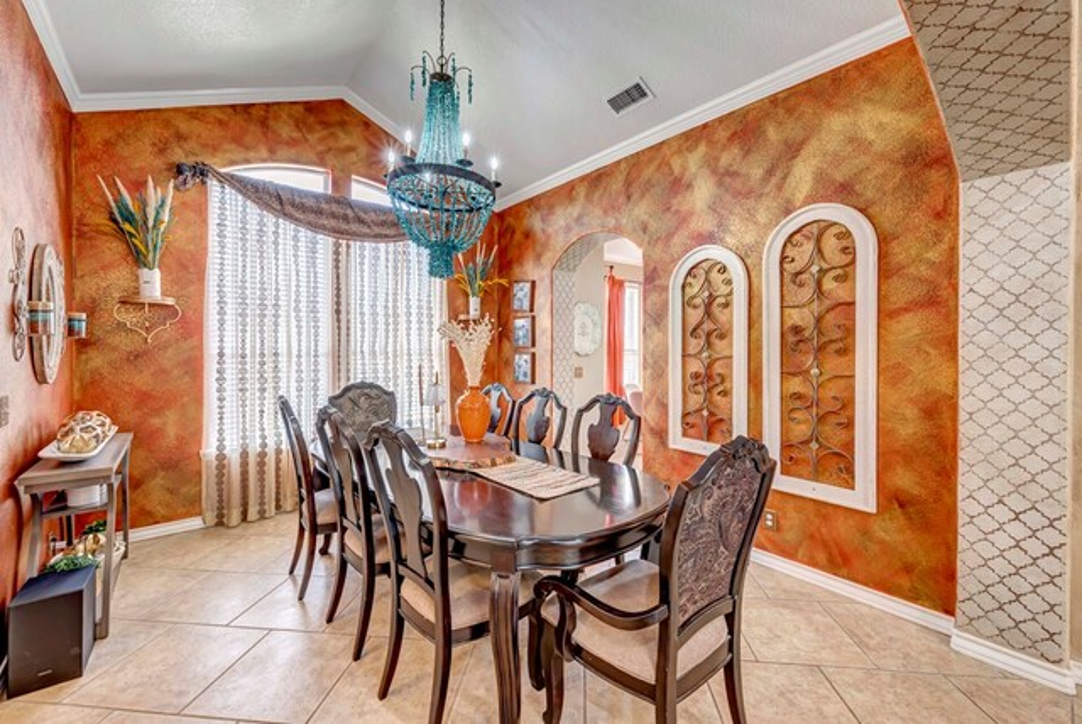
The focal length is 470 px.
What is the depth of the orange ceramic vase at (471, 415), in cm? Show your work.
Endpoints: (471, 387), (475, 442)
Actual span ≈ 31.5 cm
Apparent span = √((475 − 471)² + (442 − 387)²) = 55 px
Distance = focal length × actual span ÷ apparent span = 470 × 31.5 ÷ 55 = 269.2 cm
